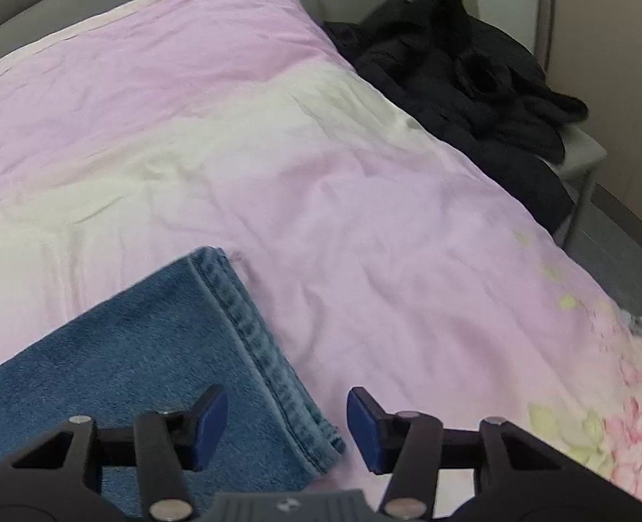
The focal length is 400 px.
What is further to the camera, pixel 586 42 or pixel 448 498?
pixel 586 42

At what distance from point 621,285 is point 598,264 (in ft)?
0.345

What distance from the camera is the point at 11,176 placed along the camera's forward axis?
43.4 centimetres

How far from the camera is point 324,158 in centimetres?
34.3

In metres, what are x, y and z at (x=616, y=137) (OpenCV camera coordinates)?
(0.966, -0.425, 1.002)

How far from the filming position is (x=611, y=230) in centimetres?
114.5

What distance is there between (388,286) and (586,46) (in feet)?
4.114

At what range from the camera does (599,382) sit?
7.82 inches

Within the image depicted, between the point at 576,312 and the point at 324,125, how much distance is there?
0.281 m

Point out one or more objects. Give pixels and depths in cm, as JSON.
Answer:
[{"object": "chair", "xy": [583, 154], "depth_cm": 63.0}]

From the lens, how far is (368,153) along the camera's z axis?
35.8 cm

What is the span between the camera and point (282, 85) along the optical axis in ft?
1.509

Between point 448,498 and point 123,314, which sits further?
point 123,314

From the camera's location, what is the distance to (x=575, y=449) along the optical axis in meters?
0.174

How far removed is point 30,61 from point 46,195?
39.8 cm

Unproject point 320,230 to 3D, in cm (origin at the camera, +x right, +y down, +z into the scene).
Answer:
(0.0, -2.3, 30.7)

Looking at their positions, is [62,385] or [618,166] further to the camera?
[618,166]

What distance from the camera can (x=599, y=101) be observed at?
0.994 m
